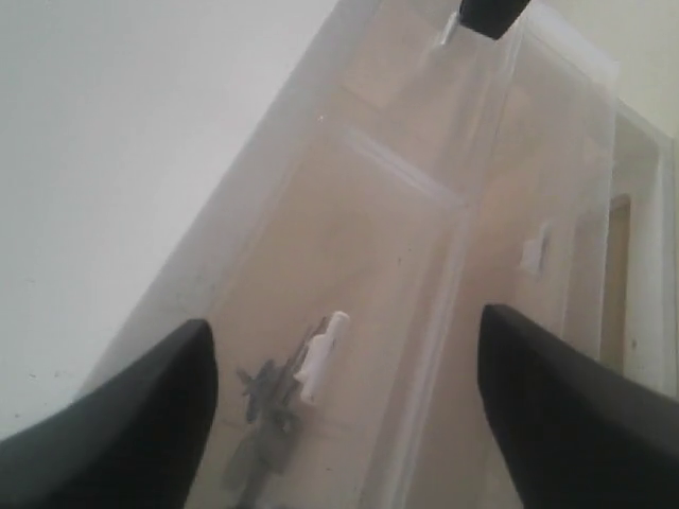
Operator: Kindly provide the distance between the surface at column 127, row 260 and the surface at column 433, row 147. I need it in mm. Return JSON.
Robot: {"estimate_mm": 207}
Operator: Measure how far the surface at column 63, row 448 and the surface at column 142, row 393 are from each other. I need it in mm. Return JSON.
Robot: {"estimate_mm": 18}
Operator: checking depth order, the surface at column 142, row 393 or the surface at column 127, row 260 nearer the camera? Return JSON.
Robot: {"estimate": "surface at column 142, row 393"}
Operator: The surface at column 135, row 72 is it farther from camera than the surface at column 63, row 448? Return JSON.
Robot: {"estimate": true}
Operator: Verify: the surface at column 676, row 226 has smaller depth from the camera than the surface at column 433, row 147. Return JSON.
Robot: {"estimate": false}
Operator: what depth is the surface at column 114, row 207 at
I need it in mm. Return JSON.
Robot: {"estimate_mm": 338}
